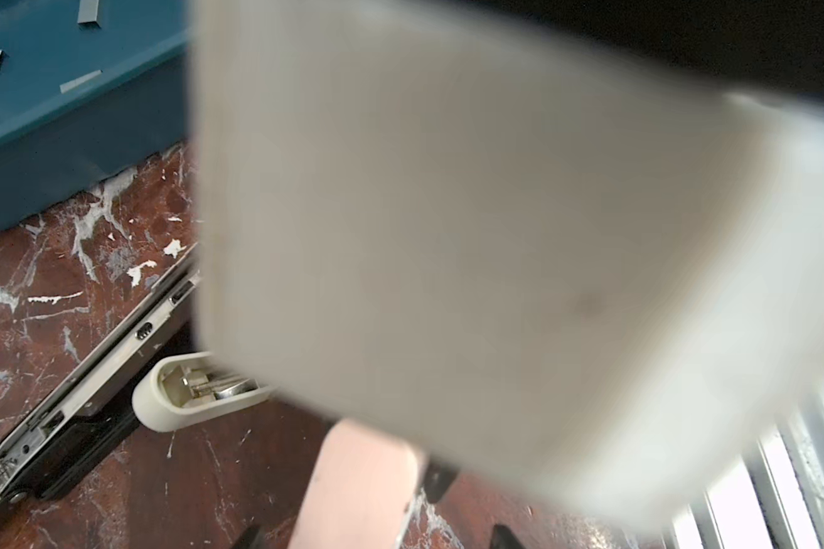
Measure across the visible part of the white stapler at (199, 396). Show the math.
Actual size ~ 2.5 cm
Opposite edges: (186, 354), (207, 420)
Apparent size = sqrt((207 - 186)**2 + (420 - 354)**2) = 69 px
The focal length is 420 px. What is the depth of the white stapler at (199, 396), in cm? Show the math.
Depth = focal length * actual size / apparent size = 420 * 2.5 / 69 = 15.2 cm
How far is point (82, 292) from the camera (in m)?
0.236
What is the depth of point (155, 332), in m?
0.193
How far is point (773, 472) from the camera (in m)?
0.191
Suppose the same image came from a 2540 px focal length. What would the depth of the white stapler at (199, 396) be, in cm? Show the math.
Depth = focal length * actual size / apparent size = 2540 * 2.5 / 69 = 92.0 cm
